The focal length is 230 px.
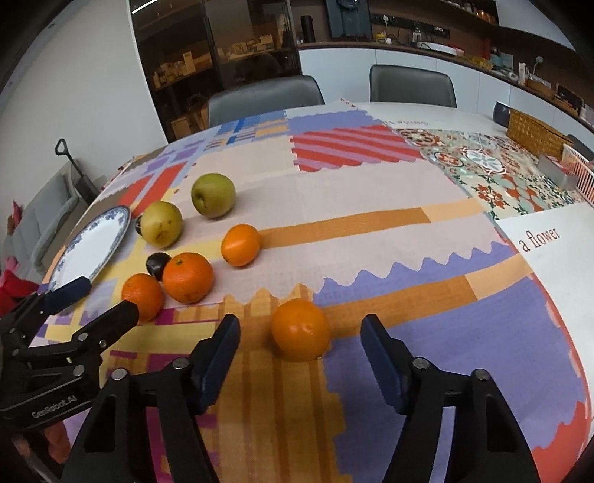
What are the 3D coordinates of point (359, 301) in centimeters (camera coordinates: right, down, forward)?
(3.9, 3.1, 15.0)

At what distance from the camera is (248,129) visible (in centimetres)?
48.0

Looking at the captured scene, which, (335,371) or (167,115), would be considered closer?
(335,371)

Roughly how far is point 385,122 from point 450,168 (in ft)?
0.718

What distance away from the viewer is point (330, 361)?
4.95 inches

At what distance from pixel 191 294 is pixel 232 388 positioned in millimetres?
74

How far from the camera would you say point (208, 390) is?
6.7 centimetres

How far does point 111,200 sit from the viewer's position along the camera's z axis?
0.375 meters

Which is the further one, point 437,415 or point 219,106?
point 219,106

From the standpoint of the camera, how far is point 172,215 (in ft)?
0.662

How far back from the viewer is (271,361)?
130mm

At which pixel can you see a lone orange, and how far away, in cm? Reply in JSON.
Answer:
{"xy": [301, 330], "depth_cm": 11.7}

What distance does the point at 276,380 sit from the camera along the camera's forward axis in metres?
0.122

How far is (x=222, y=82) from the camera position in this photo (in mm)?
946

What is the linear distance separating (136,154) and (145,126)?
0.809 feet

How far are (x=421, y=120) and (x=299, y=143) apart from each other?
0.330 meters

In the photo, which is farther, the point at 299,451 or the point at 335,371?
the point at 335,371

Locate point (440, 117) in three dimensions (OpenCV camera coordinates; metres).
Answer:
(0.376, -0.372, 0.448)
